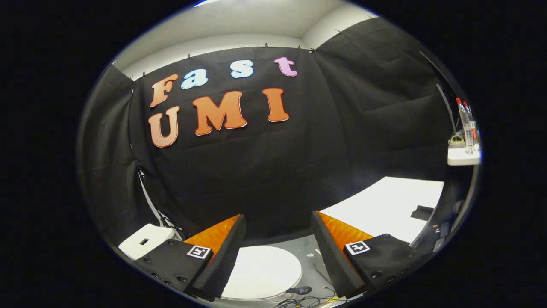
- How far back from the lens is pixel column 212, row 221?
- 1057 mm
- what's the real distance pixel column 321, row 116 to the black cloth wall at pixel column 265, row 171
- 725 mm
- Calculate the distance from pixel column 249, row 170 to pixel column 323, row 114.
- 840 mm
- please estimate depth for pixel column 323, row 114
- 1144 mm
